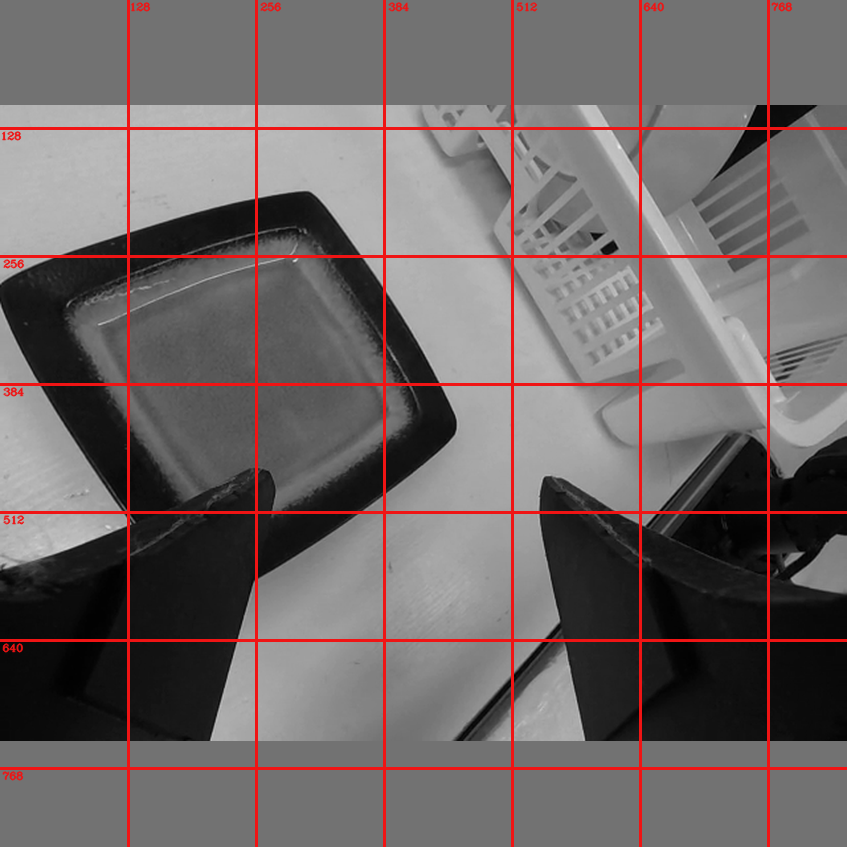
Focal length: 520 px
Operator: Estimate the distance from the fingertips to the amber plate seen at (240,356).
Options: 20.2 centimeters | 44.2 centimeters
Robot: 20.2 centimeters
